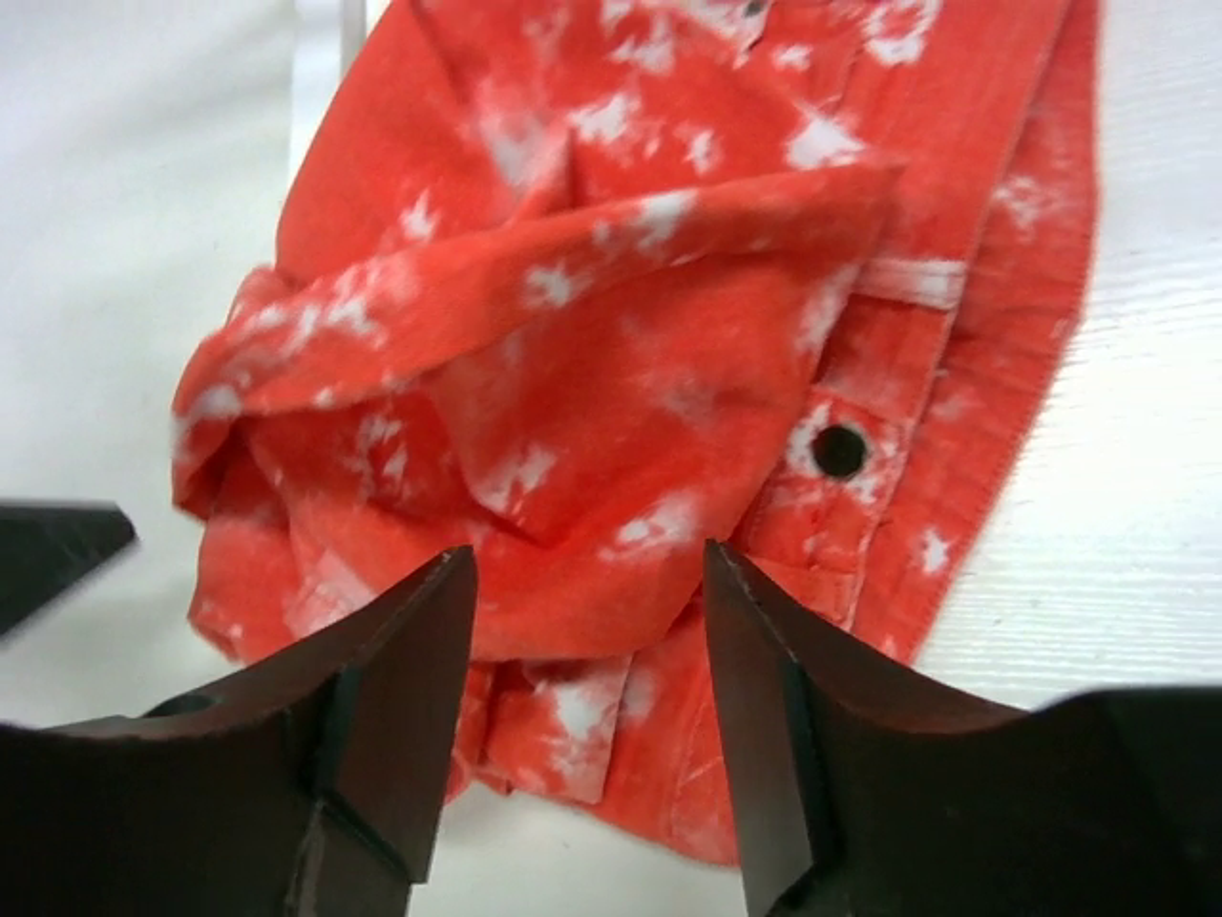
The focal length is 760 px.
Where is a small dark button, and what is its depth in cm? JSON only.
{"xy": [837, 453], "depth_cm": 24.7}
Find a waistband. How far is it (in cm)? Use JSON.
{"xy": [907, 363], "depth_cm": 23.9}
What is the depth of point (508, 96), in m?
0.252
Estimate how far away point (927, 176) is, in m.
0.236
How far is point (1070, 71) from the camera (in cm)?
25.1
